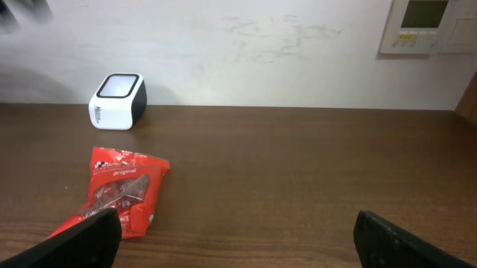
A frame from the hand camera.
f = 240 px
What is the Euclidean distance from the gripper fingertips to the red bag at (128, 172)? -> My estimate: 28.1 centimetres.
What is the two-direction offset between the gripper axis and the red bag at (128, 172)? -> Shift 15.0 centimetres to the left and 11.6 centimetres down.
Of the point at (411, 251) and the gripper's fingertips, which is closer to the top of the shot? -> The gripper's fingertips are nearer the top of the shot than the point at (411, 251).
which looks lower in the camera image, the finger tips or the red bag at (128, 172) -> In the camera image, the finger tips appear lower than the red bag at (128, 172).
